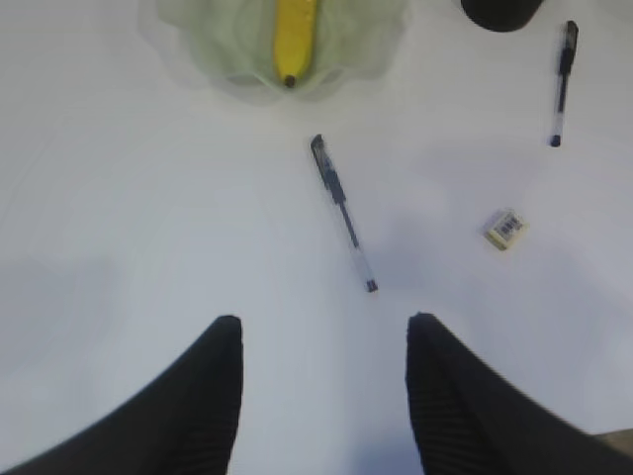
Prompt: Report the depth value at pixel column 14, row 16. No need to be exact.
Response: About 47cm

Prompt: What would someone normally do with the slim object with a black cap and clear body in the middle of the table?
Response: Write or draw.

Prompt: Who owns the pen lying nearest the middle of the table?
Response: The photo can't show who owns that pen.

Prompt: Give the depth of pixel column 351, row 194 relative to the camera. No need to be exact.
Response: About 43cm

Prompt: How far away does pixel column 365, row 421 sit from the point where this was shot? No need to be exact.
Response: About 38cm

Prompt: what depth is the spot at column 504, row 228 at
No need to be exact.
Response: About 42cm

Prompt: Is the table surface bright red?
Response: No, it's whitish.

